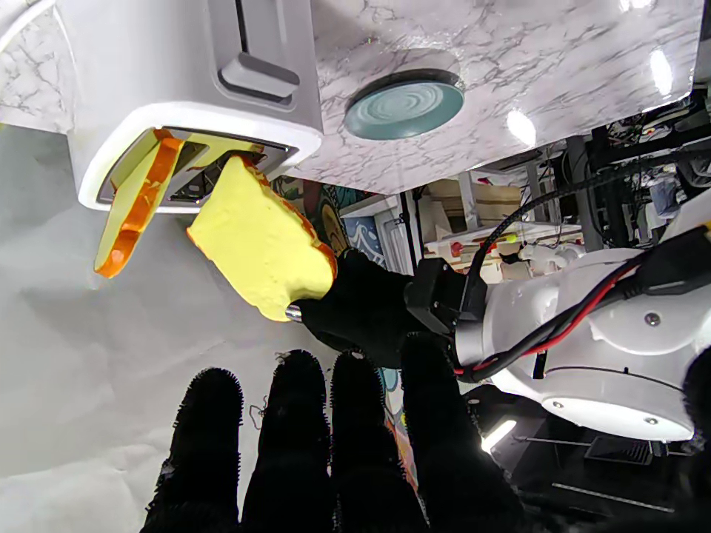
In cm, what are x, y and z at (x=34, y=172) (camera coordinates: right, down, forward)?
(-63.4, -18.7, 82.4)

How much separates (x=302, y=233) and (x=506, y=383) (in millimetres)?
186

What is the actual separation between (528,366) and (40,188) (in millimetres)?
953

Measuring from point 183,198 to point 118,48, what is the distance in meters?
0.176

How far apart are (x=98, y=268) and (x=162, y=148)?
3.59 inches

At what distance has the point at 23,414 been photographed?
2.273 feet

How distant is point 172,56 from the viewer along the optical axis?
222 mm

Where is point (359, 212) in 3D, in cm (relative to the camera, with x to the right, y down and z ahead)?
(1.7, -19.1, 145.6)

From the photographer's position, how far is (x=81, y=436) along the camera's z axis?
2.361ft

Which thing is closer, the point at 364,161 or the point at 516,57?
the point at 516,57

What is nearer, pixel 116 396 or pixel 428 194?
pixel 116 396

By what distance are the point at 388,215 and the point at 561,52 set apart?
1006 mm

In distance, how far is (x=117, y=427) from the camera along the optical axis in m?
0.754

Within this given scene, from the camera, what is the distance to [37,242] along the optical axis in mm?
797

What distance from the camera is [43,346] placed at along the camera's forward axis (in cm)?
75.0

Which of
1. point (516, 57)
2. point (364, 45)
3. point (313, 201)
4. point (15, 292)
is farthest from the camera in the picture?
point (313, 201)

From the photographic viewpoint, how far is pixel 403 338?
32.2cm

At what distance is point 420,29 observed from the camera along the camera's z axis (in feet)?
1.472

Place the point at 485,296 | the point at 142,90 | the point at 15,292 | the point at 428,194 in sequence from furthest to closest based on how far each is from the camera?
the point at 428,194, the point at 15,292, the point at 485,296, the point at 142,90

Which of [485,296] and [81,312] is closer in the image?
[485,296]

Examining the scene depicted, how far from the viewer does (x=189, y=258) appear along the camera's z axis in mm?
981

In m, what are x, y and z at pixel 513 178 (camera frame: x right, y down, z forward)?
(1.480, -0.817, 3.724)

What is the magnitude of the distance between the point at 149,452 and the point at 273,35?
2.551ft
